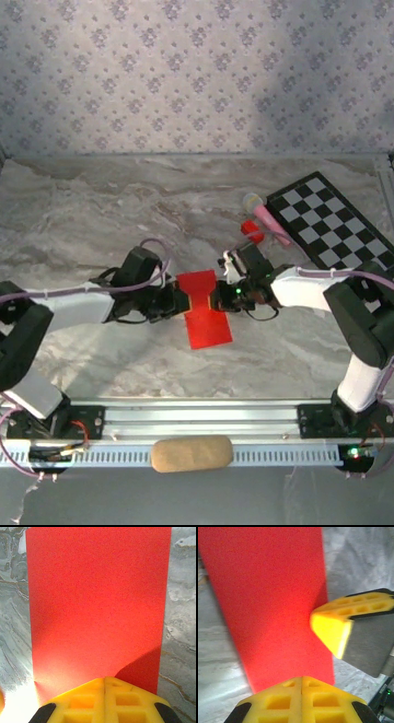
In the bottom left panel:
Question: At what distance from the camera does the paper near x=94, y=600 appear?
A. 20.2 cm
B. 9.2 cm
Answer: B

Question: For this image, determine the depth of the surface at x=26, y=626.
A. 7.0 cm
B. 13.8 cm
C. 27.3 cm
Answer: B

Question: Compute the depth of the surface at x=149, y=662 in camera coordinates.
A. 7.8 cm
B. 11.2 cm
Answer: A

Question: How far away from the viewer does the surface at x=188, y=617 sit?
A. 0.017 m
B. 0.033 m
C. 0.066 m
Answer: C

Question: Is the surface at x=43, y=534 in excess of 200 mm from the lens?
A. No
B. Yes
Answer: A

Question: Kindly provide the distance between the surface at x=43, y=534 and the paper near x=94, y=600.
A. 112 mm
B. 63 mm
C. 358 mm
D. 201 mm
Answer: B

